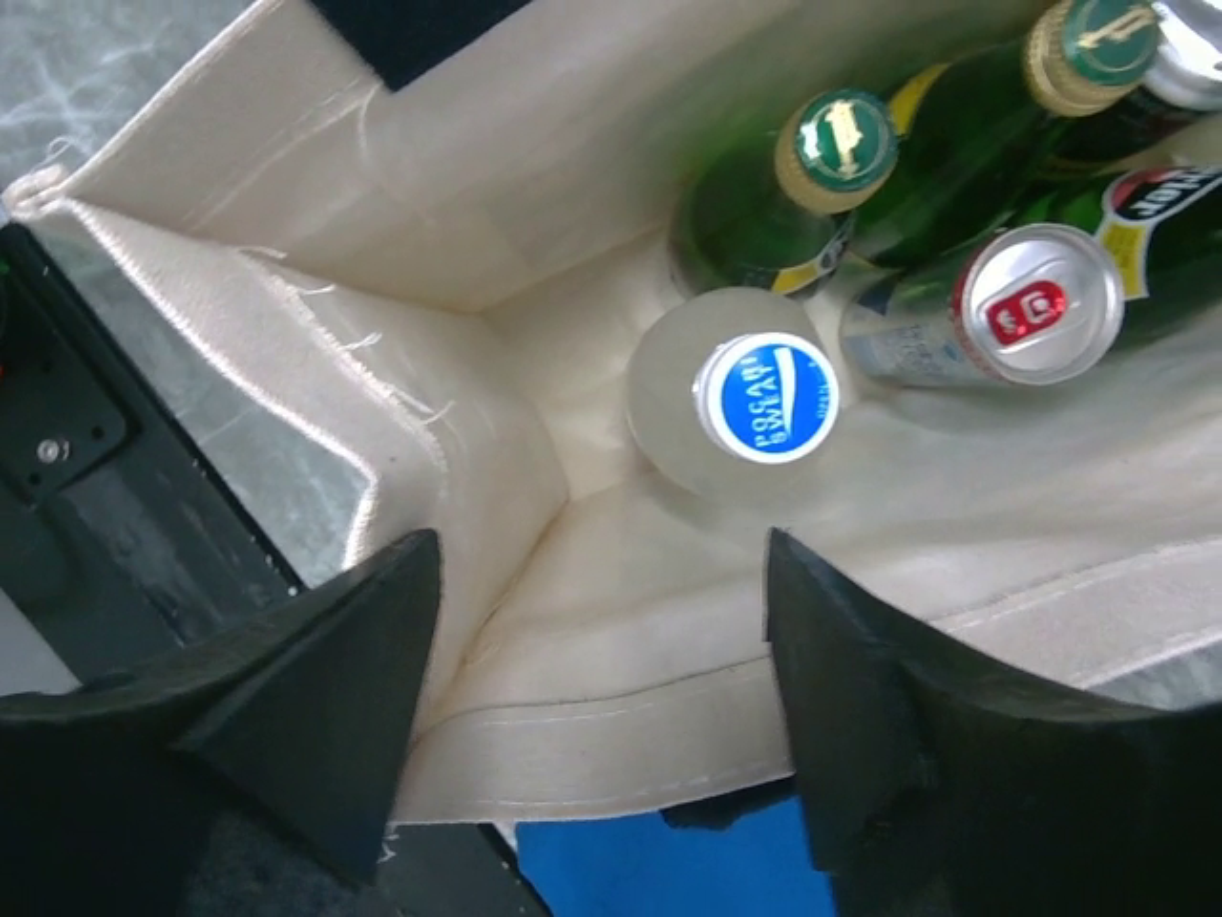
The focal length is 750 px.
Tapping the dark bottle at x=982, y=119 on its right edge sends it which way, away from the centre or toward the centre of the image?
Answer: Toward the centre
Suppose someone mistakenly exchanged the positions of the blue cap at x=766, y=392 and the dark bottle at x=982, y=119. Would the blue cap at x=766, y=392 end up on the left or right of the dark bottle at x=982, y=119 from this camera's view?
Answer: Right
In a top-to-bottom list of what's in the photo, would the dark bottle at x=982, y=119 be placed ahead of the blue cap at x=766, y=392?
Answer: Yes
To get the canvas bag at x=308, y=262 out of the picture by the longest sideways route, do I slide it left or right?
Answer: Right
